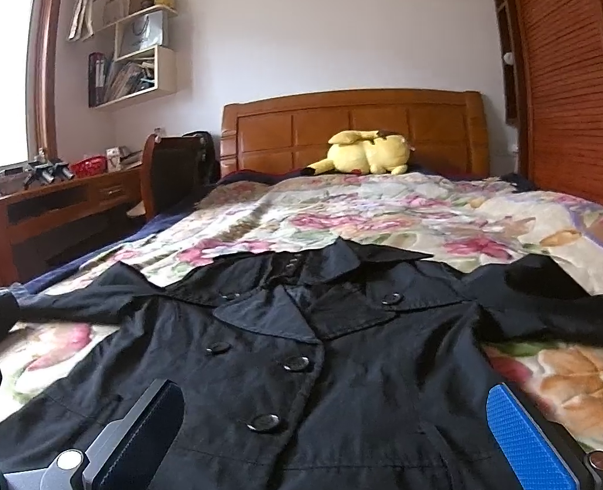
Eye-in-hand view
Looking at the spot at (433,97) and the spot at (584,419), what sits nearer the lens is the spot at (584,419).
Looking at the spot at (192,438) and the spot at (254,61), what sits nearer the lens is the spot at (192,438).
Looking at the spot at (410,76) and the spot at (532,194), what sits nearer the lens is the spot at (532,194).
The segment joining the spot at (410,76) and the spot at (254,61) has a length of 88 cm.
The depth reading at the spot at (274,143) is 187 cm.
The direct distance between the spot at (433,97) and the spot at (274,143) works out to 87 cm.
